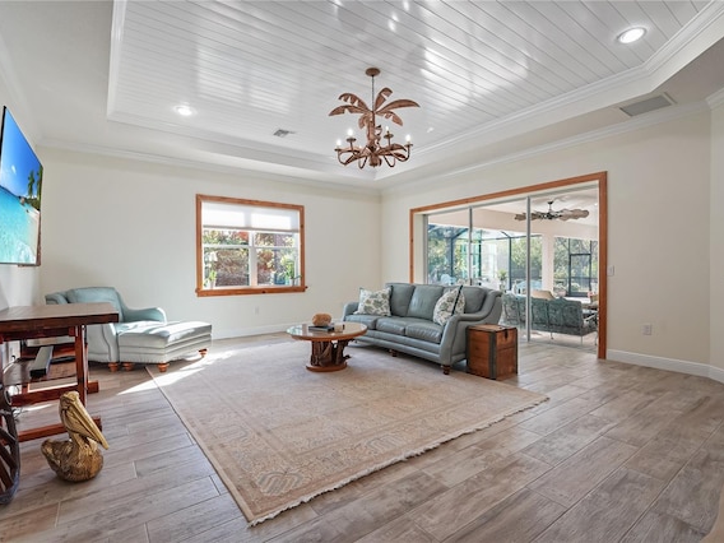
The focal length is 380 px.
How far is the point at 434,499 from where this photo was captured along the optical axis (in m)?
1.91

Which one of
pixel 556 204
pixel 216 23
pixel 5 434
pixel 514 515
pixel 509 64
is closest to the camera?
pixel 514 515

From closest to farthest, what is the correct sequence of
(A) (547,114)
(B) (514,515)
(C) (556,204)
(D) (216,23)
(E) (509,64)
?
1. (B) (514,515)
2. (D) (216,23)
3. (E) (509,64)
4. (A) (547,114)
5. (C) (556,204)

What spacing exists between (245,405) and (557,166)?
192 inches

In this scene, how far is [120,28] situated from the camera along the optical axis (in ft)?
9.67

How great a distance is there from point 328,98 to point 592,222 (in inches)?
156

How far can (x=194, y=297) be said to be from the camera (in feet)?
19.8

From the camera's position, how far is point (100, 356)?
4.41 metres

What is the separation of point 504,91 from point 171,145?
4273 mm

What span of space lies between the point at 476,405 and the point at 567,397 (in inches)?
35.6

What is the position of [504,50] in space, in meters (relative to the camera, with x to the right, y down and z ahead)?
(1.25, -1.94, 3.30)

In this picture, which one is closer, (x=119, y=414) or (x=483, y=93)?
(x=119, y=414)

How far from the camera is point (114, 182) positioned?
5.44 meters

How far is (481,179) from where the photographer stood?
6196mm

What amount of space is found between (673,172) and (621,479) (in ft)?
11.9

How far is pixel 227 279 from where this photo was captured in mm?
6425

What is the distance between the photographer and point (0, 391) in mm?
2070

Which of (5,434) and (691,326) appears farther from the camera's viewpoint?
(691,326)

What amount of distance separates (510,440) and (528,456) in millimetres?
223

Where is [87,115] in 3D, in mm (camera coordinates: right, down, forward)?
(-3023, -1720, 4297)

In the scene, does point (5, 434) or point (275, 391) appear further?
point (275, 391)

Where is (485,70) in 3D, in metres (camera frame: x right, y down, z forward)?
(1.20, -1.94, 3.65)

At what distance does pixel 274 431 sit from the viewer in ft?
8.94
